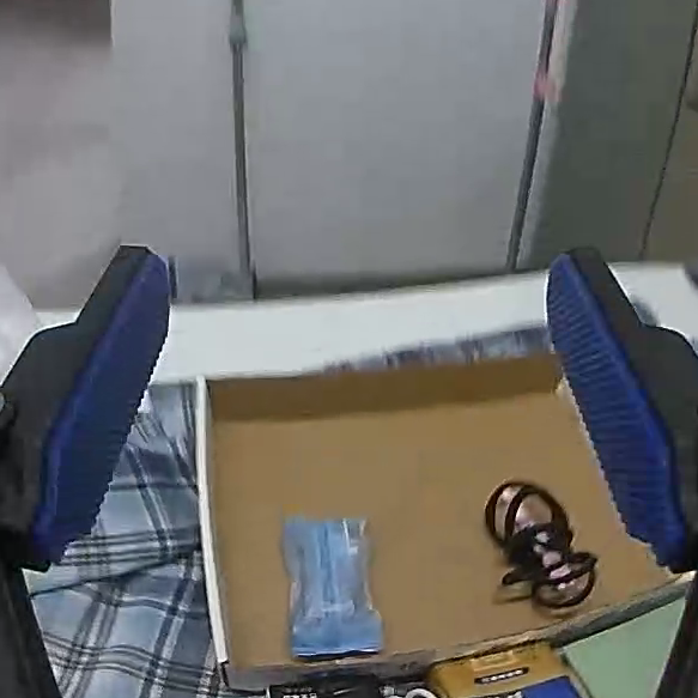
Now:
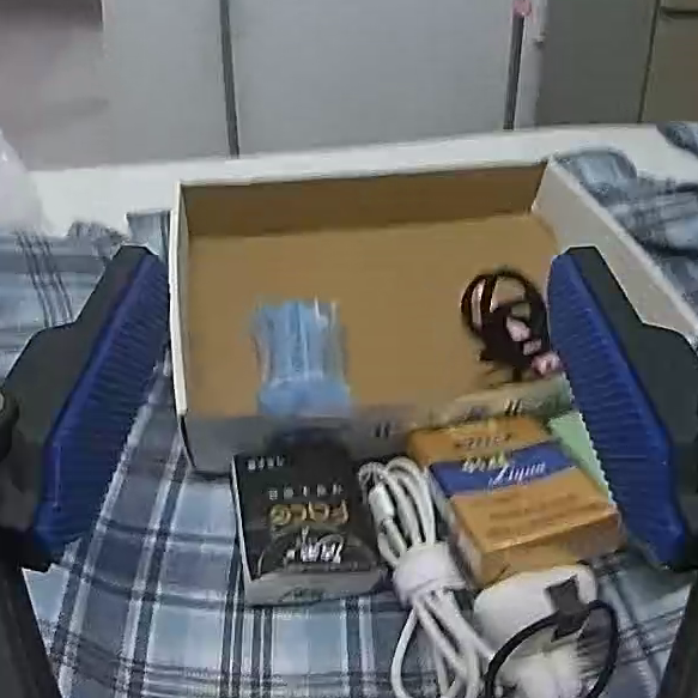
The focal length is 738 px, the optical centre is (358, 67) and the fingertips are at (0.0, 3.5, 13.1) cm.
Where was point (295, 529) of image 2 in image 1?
out of view
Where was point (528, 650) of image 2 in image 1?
out of view
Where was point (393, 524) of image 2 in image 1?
out of view
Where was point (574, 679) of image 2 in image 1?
out of view
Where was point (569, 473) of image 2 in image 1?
out of view
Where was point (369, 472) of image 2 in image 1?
out of view
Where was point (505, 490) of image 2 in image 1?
out of view
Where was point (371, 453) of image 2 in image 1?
[396, 675]
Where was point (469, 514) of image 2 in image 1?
out of view
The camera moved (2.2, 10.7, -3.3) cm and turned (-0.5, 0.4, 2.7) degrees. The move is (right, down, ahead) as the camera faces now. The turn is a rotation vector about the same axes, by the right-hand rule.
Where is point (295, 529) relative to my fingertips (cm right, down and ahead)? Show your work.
Match in image 1: out of view, so can't triangulate
Estimated depth ≈ 22.8 cm
Right of the camera ≈ -2.3 cm
Down from the camera ≈ 16.7 cm
From the fingertips = (right, down, depth) - fingertips = (-2.3, 16.7, 22.8) - (0.0, 3.5, 13.1) = (-2.3, 13.2, 9.7) cm
If I closed now, would that point be between the fingertips? no
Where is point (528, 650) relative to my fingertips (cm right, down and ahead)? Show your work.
Match in image 1: out of view, so can't triangulate
Estimated depth ≈ 17.6 cm
Right of the camera ≈ 5.4 cm
Down from the camera ≈ 18.6 cm
From the fingertips = (right, down, depth) - fingertips = (5.4, 18.6, 17.6) - (0.0, 3.5, 13.1) = (5.4, 15.1, 4.5) cm
If I closed now, would that point be between the fingertips? no
